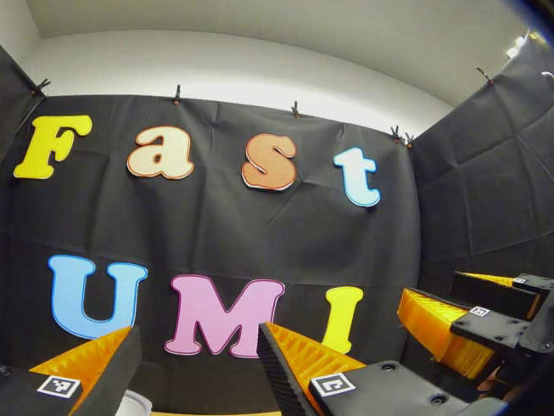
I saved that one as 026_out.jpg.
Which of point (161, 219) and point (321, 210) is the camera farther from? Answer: Farther: point (321, 210)
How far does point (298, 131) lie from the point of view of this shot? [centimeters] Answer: The depth is 94.6 cm.
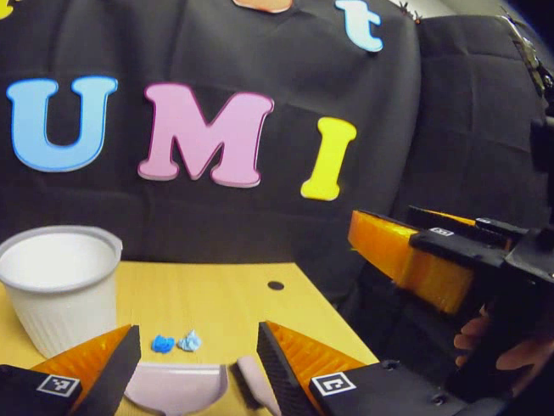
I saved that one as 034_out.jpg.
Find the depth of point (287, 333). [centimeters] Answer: Its depth is about 12.8 cm.
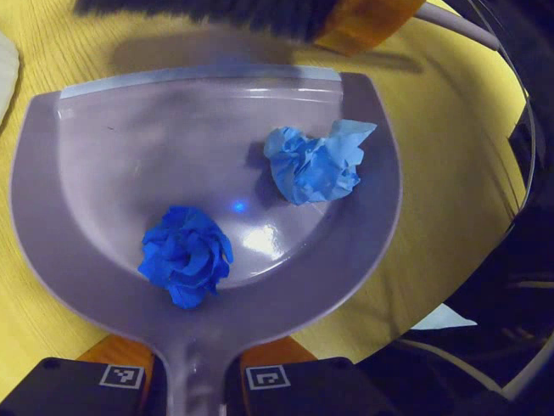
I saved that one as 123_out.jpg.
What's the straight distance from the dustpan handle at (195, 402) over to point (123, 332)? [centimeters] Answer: Around 4.8 cm, point to point.
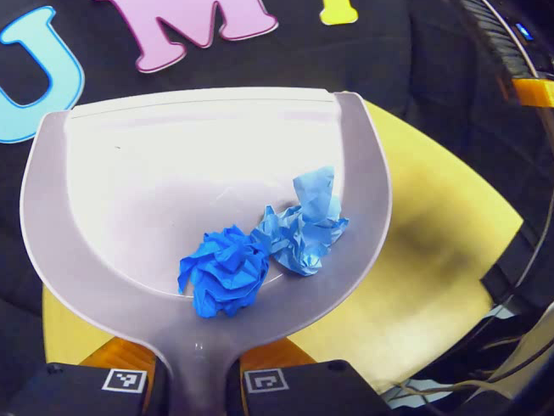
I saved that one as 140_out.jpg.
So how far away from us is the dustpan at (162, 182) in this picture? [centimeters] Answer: Around 14.1 cm.
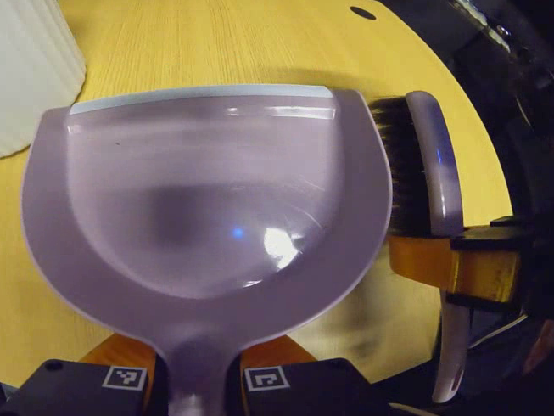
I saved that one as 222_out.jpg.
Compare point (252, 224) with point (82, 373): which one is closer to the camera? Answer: point (82, 373)
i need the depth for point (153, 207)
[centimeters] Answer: Close to 14.2 cm.
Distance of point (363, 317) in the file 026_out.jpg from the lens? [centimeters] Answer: Maybe 79.4 cm.
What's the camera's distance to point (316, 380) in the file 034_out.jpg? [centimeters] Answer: Approximately 7.5 cm.
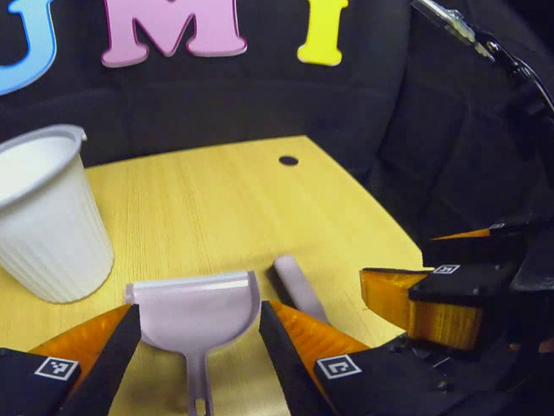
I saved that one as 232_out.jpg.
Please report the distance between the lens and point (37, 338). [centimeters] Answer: 18.2 cm or so.
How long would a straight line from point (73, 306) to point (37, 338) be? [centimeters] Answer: Somewhere around 6.9 cm.
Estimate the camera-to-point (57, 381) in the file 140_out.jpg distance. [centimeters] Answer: 4.6 cm, roughly.
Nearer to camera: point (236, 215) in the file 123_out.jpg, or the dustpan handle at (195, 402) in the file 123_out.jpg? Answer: Closer: the dustpan handle at (195, 402) in the file 123_out.jpg
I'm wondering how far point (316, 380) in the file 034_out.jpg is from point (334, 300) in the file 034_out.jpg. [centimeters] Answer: Roughly 99.6 cm.
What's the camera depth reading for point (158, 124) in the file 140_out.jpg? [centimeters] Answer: It's roughly 14.0 cm from the lens.
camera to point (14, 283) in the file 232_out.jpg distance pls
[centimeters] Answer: 22.3 cm, roughly.
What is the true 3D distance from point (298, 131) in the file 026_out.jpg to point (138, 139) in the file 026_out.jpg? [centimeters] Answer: Straight line: 55.5 cm.
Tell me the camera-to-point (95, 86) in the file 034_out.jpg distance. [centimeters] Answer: Maybe 40.7 cm.
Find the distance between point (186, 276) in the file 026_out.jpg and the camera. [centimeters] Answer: Approximately 67.7 cm.
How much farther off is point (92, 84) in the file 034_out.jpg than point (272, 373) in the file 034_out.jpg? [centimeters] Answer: Roughly 29.9 cm.
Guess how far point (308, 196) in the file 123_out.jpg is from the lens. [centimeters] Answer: Somewhere near 13.6 cm.
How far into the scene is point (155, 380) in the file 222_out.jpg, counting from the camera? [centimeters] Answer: Somewhere near 7.2 cm.
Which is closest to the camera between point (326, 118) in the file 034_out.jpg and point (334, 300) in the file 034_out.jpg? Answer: Point (326, 118) in the file 034_out.jpg is closer to the camera.
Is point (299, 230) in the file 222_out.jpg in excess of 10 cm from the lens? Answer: yes
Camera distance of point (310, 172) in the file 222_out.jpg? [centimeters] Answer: It's 16.6 cm away.
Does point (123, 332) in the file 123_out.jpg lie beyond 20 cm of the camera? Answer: no
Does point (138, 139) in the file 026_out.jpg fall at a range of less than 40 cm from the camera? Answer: no
